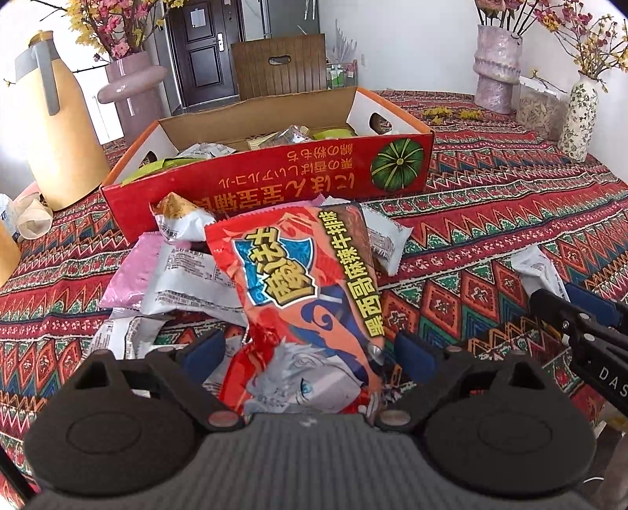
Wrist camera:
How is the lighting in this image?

The scene is brightly lit, with the white walls looking very bright.

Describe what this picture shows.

A robot gripper's dark jaws are in front of a bright red-orange snack bag with a blue and yellow logo, with other snack packets, a red cardboard box, a yellow pitcher and vases of flowers around it on a table.

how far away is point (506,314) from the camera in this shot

17.9 cm

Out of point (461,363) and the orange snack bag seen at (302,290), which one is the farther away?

the orange snack bag seen at (302,290)

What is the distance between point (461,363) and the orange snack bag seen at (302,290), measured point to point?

8.5 cm

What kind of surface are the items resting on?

They are on a table covered with a red cloth with a colourful geometric pattern.

